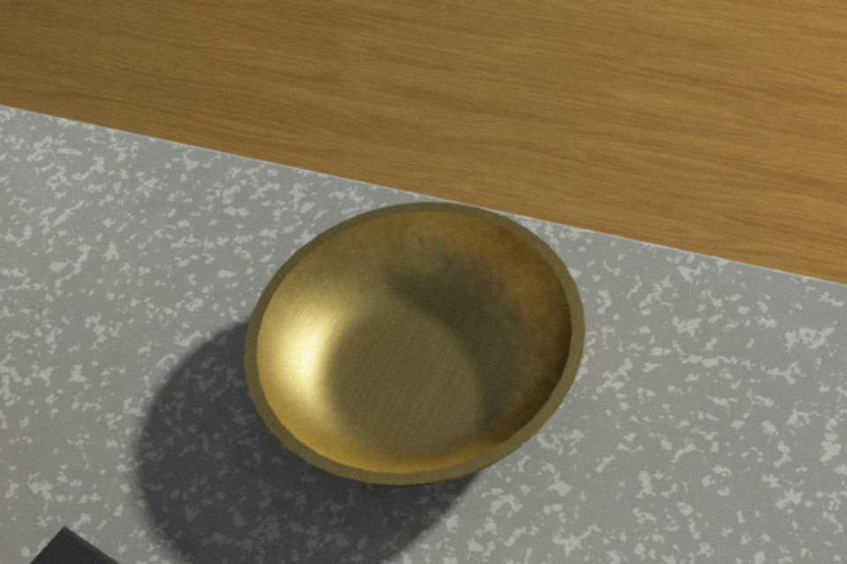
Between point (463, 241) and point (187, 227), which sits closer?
point (463, 241)

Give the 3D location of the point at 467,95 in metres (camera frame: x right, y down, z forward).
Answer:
(0.042, -0.179, 1.558)

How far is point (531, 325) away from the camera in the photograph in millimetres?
384

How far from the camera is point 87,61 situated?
165.8 cm

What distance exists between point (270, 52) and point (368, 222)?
1262 millimetres

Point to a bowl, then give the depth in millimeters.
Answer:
(415, 344), 389 millimeters

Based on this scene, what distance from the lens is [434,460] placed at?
1.204 ft

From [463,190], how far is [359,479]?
3.752ft

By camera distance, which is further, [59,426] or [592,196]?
[592,196]

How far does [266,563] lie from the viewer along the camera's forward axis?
36.4cm

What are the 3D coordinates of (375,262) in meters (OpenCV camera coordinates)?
(-0.012, -0.005, 0.398)

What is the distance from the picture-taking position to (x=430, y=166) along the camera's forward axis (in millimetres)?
1510

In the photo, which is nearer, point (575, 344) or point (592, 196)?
point (575, 344)

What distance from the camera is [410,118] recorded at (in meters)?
1.550

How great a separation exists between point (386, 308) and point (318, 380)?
0.025m

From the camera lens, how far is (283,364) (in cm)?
38.2

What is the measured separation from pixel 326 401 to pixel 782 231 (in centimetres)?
108.4

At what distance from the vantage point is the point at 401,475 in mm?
351
